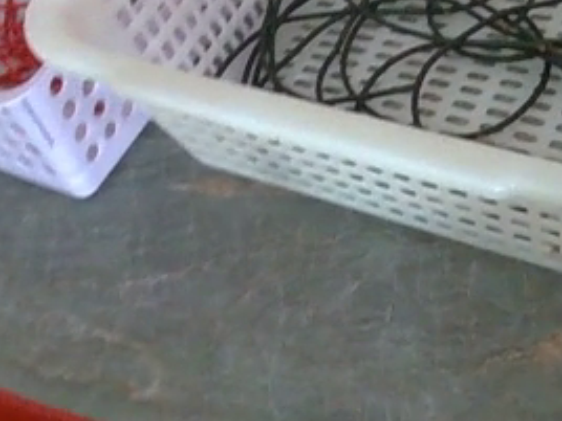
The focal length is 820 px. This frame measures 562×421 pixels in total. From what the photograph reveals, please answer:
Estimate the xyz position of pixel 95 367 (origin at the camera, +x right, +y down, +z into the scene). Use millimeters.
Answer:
(-76, 64, 340)

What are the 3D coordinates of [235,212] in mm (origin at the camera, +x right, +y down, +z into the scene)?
(-20, 1, 373)

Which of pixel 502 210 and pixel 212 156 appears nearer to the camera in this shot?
pixel 502 210

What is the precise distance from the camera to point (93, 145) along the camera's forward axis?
1.242 ft

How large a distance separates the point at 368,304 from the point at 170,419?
89 mm

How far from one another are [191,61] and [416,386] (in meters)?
0.181

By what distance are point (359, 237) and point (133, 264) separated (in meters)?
0.101

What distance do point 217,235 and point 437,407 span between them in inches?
4.87

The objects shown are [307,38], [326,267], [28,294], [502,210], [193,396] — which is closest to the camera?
[502,210]

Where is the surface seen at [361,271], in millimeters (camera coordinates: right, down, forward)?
(34, 25, 342)

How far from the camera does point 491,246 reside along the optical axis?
0.319 m

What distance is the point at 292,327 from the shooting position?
1.093ft

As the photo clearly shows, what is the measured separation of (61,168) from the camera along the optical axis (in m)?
0.371

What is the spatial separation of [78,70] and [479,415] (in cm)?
19.0

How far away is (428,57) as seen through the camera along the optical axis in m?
0.392

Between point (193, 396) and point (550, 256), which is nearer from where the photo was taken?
point (550, 256)

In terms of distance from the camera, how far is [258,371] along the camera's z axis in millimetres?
325

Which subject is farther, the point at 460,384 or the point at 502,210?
the point at 460,384

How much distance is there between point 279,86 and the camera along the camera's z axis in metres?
0.385

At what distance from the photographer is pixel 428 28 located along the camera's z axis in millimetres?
404

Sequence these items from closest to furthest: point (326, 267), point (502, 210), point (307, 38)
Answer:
point (502, 210) < point (326, 267) < point (307, 38)

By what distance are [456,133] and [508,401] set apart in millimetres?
121

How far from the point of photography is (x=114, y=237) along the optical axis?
378mm
